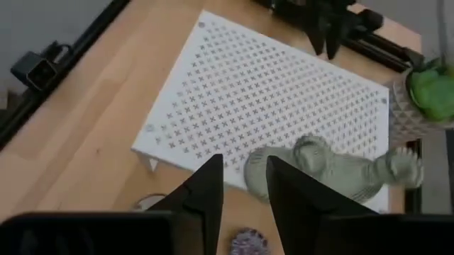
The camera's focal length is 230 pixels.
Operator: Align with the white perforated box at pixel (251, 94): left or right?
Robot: I'm going with right.
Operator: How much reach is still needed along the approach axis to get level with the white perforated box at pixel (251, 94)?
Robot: About 20.7 cm.
